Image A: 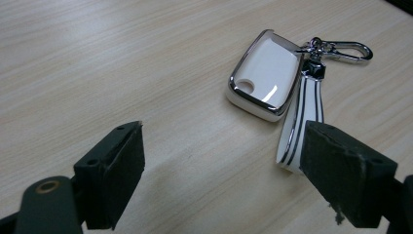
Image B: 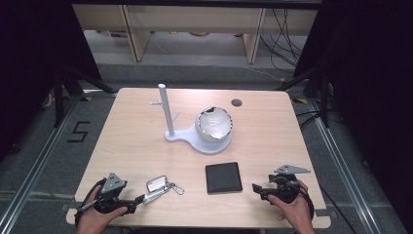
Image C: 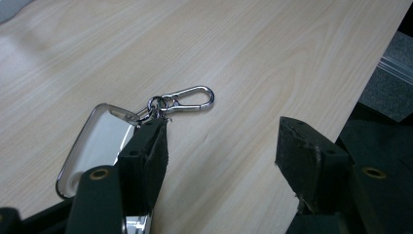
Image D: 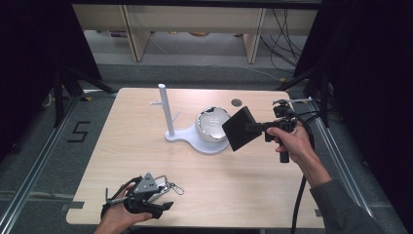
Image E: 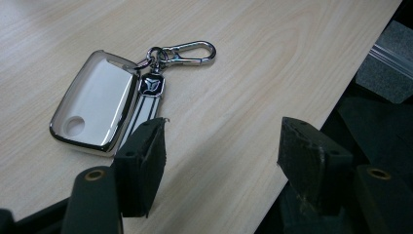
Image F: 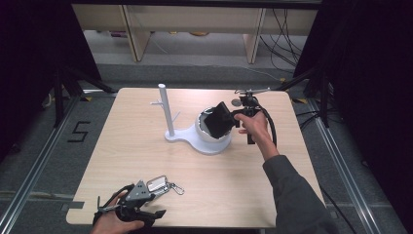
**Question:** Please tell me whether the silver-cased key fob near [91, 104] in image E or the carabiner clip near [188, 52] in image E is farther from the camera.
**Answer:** carabiner clip

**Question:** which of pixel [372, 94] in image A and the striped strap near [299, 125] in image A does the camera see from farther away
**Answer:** pixel [372, 94] in image A

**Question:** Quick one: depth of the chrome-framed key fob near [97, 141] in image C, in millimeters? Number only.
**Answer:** 141

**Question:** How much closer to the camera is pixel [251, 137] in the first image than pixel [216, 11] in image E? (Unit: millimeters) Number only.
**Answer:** 59

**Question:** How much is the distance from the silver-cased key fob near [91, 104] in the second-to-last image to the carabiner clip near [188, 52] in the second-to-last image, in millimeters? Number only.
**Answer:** 80

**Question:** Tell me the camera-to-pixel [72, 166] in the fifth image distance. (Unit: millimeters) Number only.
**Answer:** 125

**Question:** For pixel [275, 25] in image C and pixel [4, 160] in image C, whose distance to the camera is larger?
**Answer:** pixel [275, 25] in image C

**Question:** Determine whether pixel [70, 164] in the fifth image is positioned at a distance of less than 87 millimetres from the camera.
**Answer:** No

